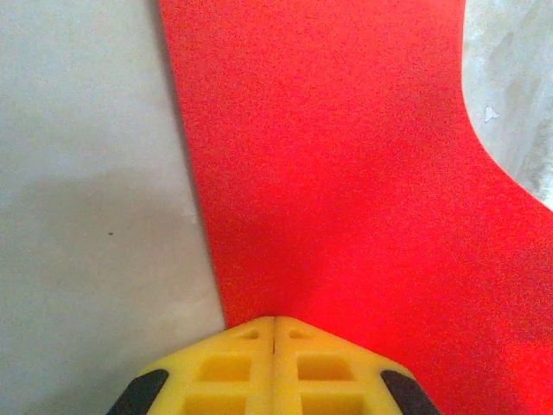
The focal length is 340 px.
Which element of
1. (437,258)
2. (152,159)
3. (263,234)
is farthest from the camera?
(437,258)

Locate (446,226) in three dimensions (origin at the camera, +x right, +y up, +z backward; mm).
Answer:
(59, -5, -113)

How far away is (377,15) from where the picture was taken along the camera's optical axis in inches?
3.19

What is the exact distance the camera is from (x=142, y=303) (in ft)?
0.218

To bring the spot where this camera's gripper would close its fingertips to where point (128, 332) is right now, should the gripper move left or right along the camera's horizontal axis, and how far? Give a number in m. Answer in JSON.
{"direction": "left", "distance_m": 0.029}

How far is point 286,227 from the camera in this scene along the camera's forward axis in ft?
0.272

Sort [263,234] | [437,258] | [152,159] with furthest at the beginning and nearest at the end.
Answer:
[437,258] > [263,234] > [152,159]

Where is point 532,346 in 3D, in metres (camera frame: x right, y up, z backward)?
(0.093, -0.048, -0.119)

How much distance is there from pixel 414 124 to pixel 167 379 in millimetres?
92

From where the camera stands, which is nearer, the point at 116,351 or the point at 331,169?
the point at 116,351

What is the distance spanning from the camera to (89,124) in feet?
0.167

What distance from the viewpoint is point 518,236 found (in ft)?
0.393

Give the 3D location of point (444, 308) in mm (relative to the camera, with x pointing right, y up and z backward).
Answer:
(60, -34, -116)

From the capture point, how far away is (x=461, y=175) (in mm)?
113

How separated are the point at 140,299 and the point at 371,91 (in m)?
0.073

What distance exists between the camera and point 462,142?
0.370 feet

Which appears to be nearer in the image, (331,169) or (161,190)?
(161,190)

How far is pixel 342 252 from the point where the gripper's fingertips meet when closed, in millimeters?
30

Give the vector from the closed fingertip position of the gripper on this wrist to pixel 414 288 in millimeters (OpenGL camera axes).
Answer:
(46, 9, -17)

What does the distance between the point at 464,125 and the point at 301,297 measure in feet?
0.260

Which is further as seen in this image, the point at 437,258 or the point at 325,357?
the point at 437,258

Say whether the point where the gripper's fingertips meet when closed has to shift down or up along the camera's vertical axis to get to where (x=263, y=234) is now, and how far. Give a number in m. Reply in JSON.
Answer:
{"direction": "up", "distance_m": 0.029}

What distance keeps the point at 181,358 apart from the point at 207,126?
0.046 metres

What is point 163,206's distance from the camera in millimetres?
63

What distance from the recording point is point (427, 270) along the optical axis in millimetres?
112
